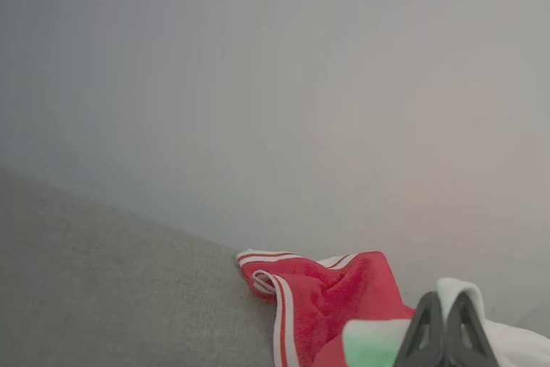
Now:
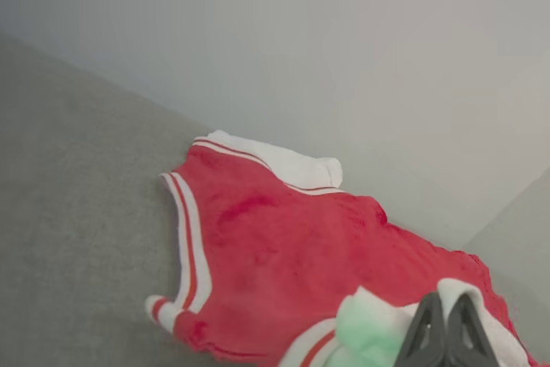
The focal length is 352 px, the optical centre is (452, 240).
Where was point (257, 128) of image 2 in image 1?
[318, 247]
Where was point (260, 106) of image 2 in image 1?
[323, 227]
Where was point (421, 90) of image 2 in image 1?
[487, 202]
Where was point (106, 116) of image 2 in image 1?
[168, 297]
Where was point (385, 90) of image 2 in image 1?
[450, 204]
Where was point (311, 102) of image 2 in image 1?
[374, 220]
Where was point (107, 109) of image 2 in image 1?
[170, 284]
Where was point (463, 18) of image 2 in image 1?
[534, 133]
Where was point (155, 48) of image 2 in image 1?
[224, 178]
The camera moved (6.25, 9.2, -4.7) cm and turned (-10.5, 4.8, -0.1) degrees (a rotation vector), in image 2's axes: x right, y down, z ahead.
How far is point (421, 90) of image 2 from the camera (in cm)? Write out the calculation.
In image 1: (487, 202)
Lens distortion: small
Corrected for the turn = (487, 202) rotated by (10.5, -4.8, 0.1) degrees = (458, 135)
Parallax in y = 135 - 90 = 45 px
Pixels from centre = 135 - 240 = -105 px
Depth = (focal length × move down - pixels from centre × move ahead) / parallax = (352 × 9.2 - (-105) × (-4.7)) / 45 = (3238.4 - 493.5) / 45 = 2744.9 / 45 = 61.0 cm
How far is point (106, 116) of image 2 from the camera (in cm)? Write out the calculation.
In image 1: (168, 297)
Lens distortion: too large to triangulate
Depth ≈ 25.6 cm
